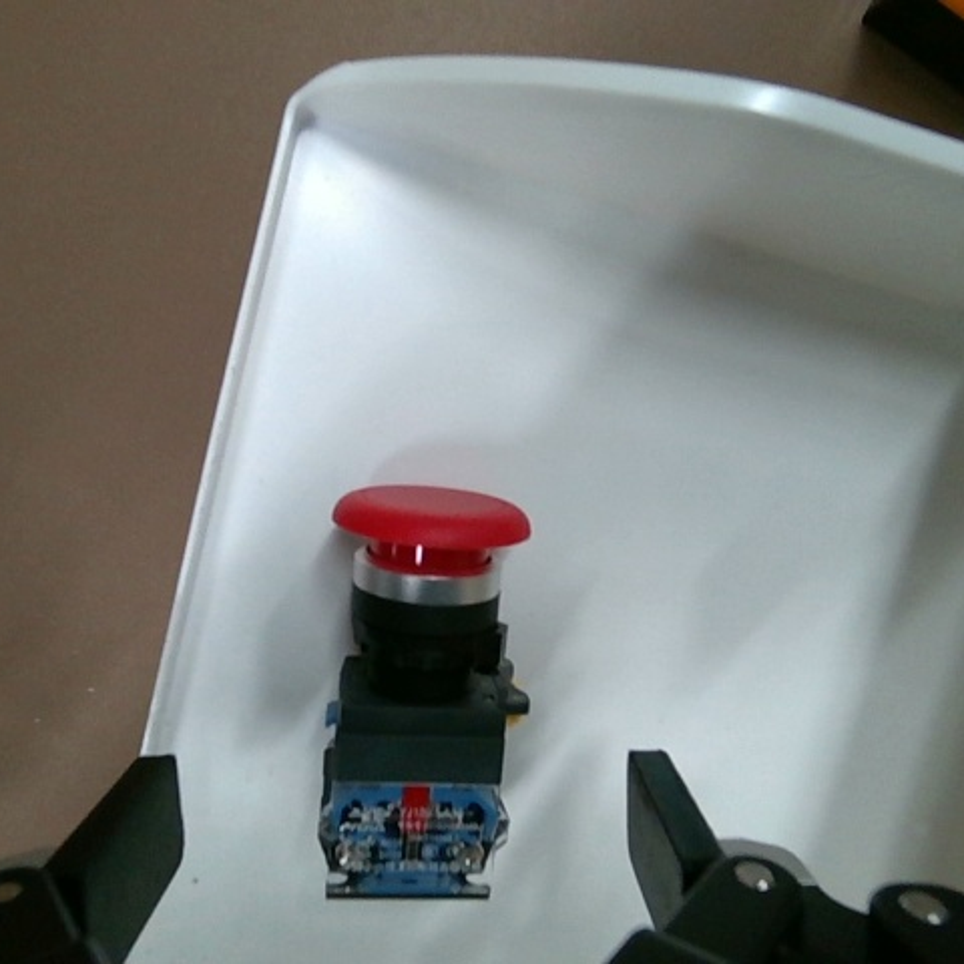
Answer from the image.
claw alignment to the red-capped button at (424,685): Right: 0 cm; up: 2 cm
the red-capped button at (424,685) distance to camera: 15 cm
